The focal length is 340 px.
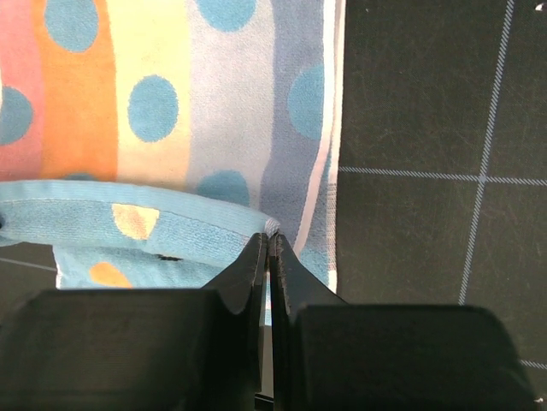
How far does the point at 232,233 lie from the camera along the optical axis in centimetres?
19.1

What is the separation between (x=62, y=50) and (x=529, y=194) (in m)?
0.33

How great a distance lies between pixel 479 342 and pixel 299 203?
0.609 ft

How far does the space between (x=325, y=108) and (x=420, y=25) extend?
0.226 feet

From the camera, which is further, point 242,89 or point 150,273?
point 150,273

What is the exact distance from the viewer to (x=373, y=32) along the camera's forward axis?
19.5cm

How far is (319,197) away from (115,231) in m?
0.14

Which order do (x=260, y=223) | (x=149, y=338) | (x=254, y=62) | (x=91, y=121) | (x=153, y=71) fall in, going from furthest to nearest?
(x=91, y=121) → (x=153, y=71) → (x=254, y=62) → (x=260, y=223) → (x=149, y=338)

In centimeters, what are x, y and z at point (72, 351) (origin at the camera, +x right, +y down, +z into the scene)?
(-1.9, 1.3, 3.1)

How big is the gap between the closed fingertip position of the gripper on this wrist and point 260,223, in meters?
0.03

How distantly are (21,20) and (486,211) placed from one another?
34.9 cm

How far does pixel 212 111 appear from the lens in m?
0.23

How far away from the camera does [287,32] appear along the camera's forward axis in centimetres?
20.3

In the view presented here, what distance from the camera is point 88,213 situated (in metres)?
0.23

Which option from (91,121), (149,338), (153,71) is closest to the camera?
(149,338)

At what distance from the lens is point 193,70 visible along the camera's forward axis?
22.4 cm

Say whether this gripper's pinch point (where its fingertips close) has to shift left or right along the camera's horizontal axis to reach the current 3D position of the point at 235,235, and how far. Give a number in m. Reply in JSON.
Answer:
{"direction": "left", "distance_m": 0.019}

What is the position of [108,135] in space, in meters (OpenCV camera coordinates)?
(-0.126, -0.052, 0.252)

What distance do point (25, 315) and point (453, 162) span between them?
20.9 cm

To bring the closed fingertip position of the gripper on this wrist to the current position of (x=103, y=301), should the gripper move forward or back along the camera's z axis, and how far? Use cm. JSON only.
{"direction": "back", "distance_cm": 11.6}

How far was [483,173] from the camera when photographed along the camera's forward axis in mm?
190

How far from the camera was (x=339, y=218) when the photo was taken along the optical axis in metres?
0.22

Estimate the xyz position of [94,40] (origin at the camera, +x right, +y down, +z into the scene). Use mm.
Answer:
(-130, -119, 239)

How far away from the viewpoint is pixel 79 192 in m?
0.22

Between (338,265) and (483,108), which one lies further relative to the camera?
(338,265)

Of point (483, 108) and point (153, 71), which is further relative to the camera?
point (153, 71)

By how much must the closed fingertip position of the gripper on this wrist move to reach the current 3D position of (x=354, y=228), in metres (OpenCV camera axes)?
(0.054, -0.003, 0.068)
